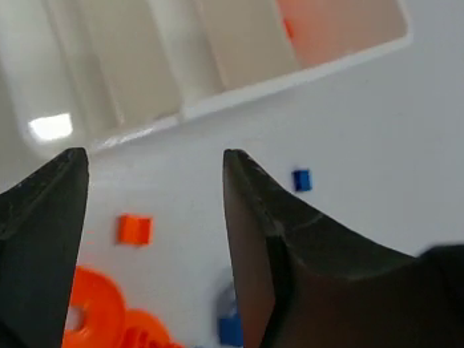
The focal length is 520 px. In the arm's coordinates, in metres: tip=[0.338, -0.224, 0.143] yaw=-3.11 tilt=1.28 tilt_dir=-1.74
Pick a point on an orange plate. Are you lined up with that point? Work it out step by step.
Orange plate: pixel (92, 344)
Spot straight below the gripper: (18, 212)
Offset right in the image ≈ 0.040 m
Offset up in the image ≈ -0.063 m
Image right, in the arm's axes = (cos(yaw), sin(yaw)) = (cos(-3.11), sin(-3.11)) = (-1.000, -0.032)
Image up, in the arm's axes = (-sin(yaw), cos(yaw)) = (0.032, -1.000)
Move = offset right × image right + offset up × image up = 0.040 × (-1.000, -0.032) + (-0.063) × (0.032, -1.000) = (-0.042, 0.062) m
Target = tip + move = (0.338, -0.224) + (-0.042, 0.062) = (0.296, -0.162) m
Distance to move = √((-0.042)² + 0.062²) = 0.075 m
Lined up (within 0.02 m)? 0.075 ≥ 0.02, so no
